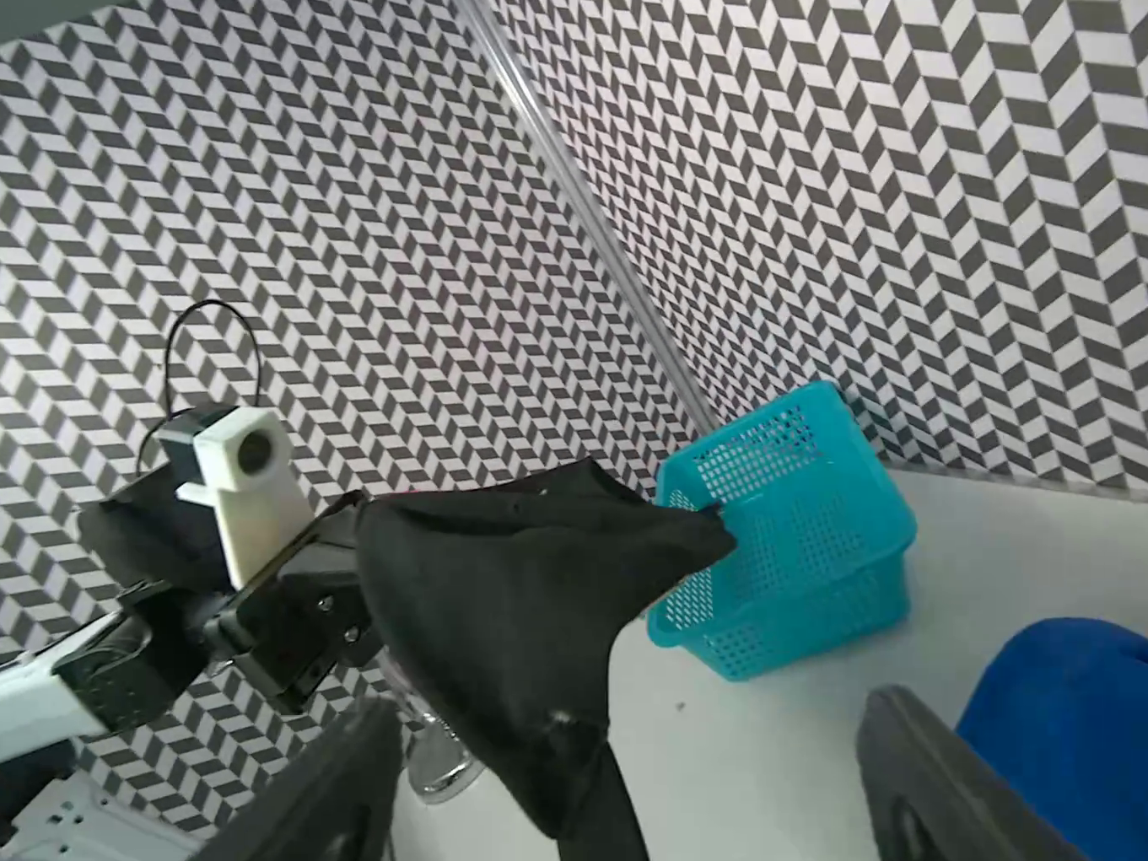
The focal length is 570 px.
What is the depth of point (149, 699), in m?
0.32
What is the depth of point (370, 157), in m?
0.78
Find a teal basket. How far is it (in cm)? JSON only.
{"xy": [806, 587], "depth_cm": 51.0}
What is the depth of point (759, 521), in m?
0.71
